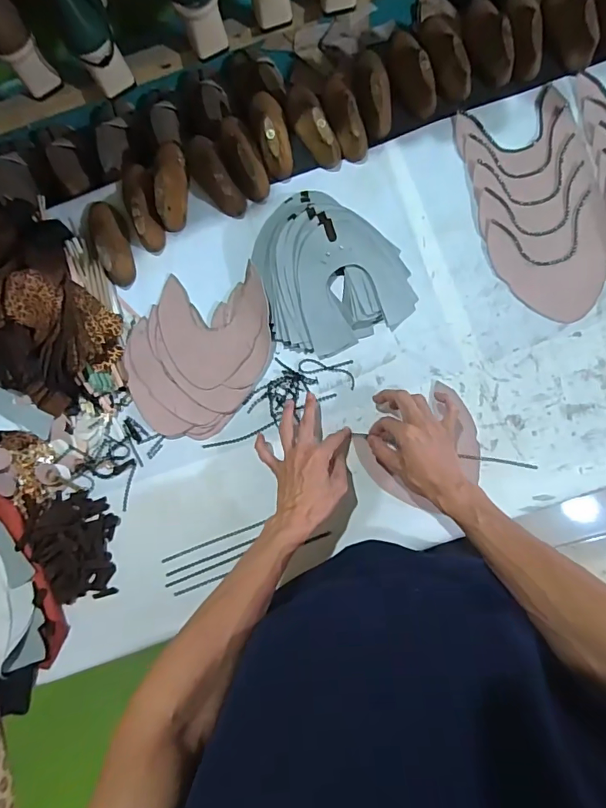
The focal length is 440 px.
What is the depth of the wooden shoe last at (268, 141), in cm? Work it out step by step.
Edges: (258, 91), (285, 179)
Physical size ~ 13.6 cm
Size in pixels = sqrt((285 - 258)**2 + (179 - 91)**2) = 92 px
Depth = focal length * physical size / size in pixels = 440 * 13.6 / 92 = 65.0 cm
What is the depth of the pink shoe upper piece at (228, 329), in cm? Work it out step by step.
Edges: (248, 265), (247, 397)
Physical size ~ 19.4 cm
Size in pixels = sqrt((248 - 247)**2 + (397 - 265)**2) = 132 px
Depth = focal length * physical size / size in pixels = 440 * 19.4 / 132 = 64.7 cm
